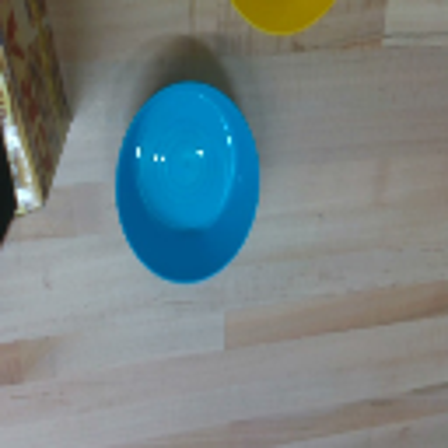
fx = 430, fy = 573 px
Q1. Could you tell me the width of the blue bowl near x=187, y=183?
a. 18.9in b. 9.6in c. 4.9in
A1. c

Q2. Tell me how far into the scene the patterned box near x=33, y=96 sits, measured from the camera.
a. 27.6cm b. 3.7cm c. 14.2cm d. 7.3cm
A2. a

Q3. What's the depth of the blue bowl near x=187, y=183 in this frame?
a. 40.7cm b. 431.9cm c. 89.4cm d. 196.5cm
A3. a

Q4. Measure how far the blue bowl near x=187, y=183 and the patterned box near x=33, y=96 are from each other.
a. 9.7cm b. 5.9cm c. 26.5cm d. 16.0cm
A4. d

